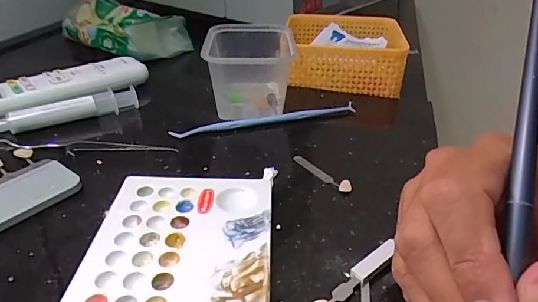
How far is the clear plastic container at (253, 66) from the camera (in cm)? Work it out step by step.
Opposite edges: (200, 54), (296, 54)
True size ≈ 9.0 cm
Size in the image = 296 − 200 = 96 px
Focal length ≈ 410 px
Distance from the camera = focal length × true size ÷ size in the image = 410 × 9.0 ÷ 96 = 38.4 cm
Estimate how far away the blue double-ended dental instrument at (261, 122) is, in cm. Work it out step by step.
Opposite edges: (167, 134), (353, 106)
True size ≈ 16.1 cm
Size in the image = √((353 − 167)² + (134 − 106)²) = 188 px
Distance from the camera = focal length × true size ÷ size in the image = 410 × 16.1 ÷ 188 = 35.1 cm
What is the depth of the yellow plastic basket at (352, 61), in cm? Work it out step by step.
Opposite edges: (287, 25), (407, 40)
True size ≈ 13.8 cm
Size in the image = √((407 − 287)² + (40 − 25)²) = 121 px
Distance from the camera = focal length × true size ÷ size in the image = 410 × 13.8 ÷ 121 = 46.8 cm
